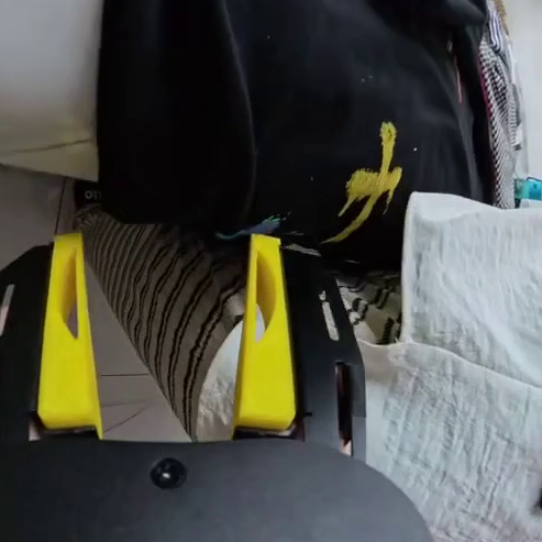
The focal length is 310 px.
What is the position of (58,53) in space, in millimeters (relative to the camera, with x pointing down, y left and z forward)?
(-94, 85, 88)

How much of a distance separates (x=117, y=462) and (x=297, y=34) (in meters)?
0.212

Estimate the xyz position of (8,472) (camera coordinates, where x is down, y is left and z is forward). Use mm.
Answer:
(41, 44, 36)

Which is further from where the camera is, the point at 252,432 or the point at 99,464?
the point at 252,432

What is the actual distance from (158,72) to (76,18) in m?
0.047

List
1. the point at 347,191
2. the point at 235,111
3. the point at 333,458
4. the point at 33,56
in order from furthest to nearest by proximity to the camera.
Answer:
the point at 347,191 > the point at 235,111 > the point at 33,56 > the point at 333,458

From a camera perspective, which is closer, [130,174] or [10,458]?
[10,458]

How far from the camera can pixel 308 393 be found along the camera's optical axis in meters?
0.077

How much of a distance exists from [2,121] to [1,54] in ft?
0.107

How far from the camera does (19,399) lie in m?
0.052

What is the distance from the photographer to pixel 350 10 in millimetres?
182

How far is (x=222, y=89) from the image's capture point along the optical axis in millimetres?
133

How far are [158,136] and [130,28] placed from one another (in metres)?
0.056

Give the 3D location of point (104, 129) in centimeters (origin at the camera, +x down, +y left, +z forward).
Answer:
(-6.8, 7.7, 12.2)

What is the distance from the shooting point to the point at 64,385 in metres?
0.059

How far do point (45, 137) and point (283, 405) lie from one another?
151mm

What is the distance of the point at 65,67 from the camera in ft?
0.306

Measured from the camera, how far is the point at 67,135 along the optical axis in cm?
11.6

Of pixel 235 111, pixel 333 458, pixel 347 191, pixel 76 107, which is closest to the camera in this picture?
pixel 333 458

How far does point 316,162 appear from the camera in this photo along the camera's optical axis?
0.665 ft

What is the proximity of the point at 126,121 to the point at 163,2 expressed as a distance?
0.063 meters

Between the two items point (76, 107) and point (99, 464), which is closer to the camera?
point (99, 464)

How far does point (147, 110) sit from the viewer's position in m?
0.126
